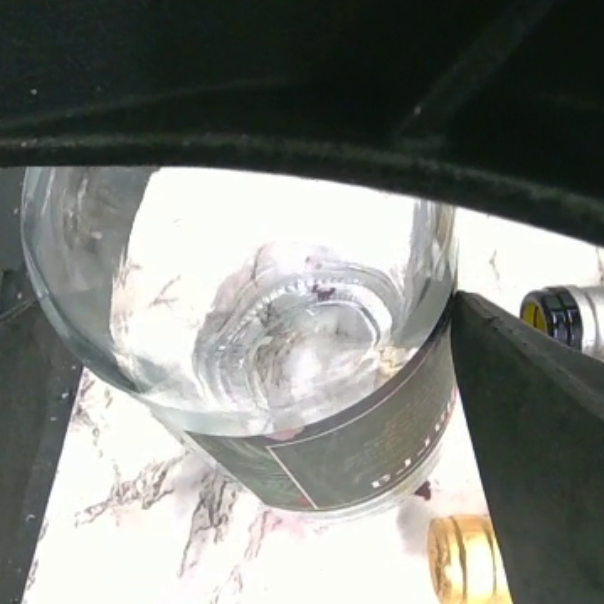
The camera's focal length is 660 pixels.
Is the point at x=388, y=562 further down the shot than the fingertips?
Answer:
yes
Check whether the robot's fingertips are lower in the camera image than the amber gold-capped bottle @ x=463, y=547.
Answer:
no
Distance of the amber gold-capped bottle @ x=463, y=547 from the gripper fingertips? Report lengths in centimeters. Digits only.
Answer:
12.7
